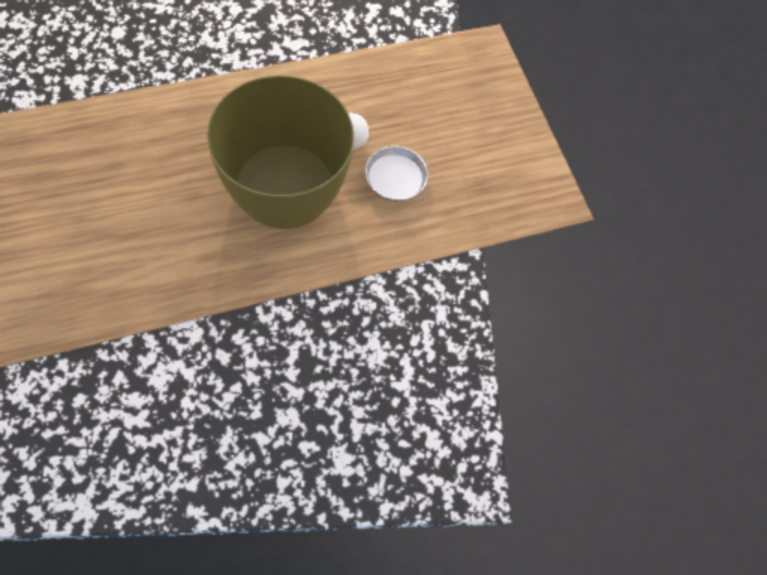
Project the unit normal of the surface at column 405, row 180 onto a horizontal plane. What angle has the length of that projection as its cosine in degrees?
90
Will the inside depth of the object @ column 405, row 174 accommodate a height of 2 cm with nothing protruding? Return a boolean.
false
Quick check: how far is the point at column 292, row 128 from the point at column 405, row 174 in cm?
13
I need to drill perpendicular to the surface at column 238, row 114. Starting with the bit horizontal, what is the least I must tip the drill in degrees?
8
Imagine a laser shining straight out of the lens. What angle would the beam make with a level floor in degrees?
66
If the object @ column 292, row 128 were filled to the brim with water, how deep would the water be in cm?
10
